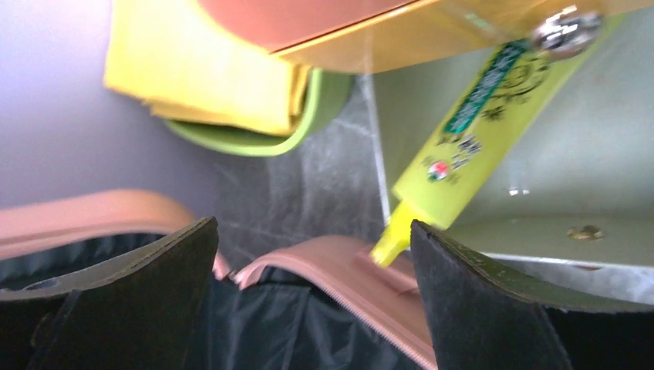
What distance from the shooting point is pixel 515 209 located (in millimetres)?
255

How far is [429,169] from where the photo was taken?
19.4cm

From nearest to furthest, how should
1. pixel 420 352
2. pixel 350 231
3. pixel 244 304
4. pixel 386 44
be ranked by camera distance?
pixel 386 44
pixel 420 352
pixel 244 304
pixel 350 231

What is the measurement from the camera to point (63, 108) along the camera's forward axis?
361 millimetres

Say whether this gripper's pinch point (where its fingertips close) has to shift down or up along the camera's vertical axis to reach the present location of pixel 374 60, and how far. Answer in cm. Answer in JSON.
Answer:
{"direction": "up", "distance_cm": 8.1}

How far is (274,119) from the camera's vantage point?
294 millimetres

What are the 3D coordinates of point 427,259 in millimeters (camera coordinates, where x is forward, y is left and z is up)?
(124, -38, -27)

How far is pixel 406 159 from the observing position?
0.785ft

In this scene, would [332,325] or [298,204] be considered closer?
[332,325]

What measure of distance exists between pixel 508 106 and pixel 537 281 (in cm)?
12.4

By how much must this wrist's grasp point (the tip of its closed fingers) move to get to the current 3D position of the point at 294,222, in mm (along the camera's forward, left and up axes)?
(268, 33, -27)

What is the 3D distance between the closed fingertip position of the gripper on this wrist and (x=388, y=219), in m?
0.088

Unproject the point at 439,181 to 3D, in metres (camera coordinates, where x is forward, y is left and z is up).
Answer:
(0.190, -0.065, 0.003)

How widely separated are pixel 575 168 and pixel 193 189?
460 mm

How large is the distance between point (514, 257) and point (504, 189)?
98mm

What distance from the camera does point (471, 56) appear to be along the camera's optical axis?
0.256m

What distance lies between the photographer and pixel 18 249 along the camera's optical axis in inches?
9.01

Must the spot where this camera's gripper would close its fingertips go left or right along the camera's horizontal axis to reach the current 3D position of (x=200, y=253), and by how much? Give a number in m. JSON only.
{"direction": "left", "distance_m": 0.043}

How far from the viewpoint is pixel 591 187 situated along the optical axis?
0.735 ft

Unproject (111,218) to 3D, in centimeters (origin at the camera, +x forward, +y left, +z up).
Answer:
(26.6, 17.3, -2.5)

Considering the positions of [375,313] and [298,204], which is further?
[298,204]

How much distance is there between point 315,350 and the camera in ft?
1.260

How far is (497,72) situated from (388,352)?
27.6 centimetres

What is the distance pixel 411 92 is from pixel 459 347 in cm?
18.7

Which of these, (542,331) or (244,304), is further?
(244,304)

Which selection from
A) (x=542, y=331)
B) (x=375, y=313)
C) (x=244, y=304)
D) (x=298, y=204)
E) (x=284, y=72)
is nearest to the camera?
(x=542, y=331)

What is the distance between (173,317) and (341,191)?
26.6 cm
